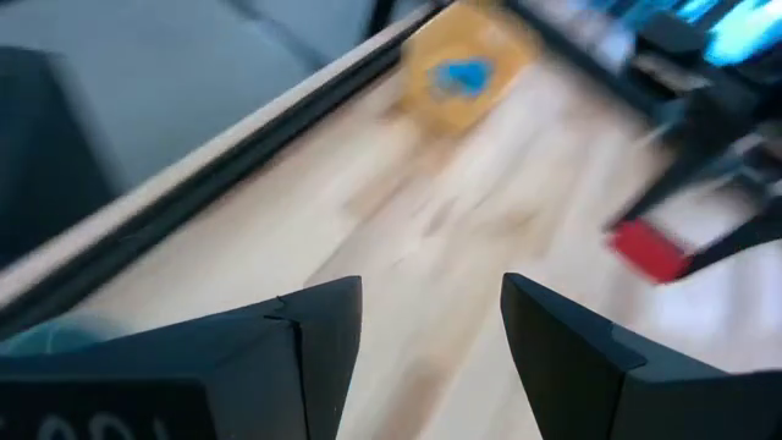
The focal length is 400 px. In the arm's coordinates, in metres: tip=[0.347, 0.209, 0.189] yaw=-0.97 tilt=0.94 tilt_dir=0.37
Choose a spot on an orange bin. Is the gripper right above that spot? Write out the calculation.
Orange bin: at (458, 75)
Spot straight below the gripper: (323, 396)
Offset right in the picture: about 0.110 m
Offset up in the picture: about 0.329 m
Picture right, in the arm's axes = (cos(yaw), sin(yaw)) = (cos(-0.97), sin(-0.97)) = (0.565, -0.825)
Picture up, in the arm's axes = (-sin(yaw), cos(yaw)) = (0.825, 0.565)
Move = offset right * picture right + offset up * picture up = 0.110 * (0.565, -0.825) + 0.329 * (0.825, 0.565) = (0.334, 0.095) m
Target = tip + move = (0.347, 0.209) + (0.334, 0.095) = (0.681, 0.304) m
Distance to move = sqrt(0.334^2 + 0.095^2) = 0.347 m
Lined up (within 0.02 m)? 0.347 >= 0.02, so no
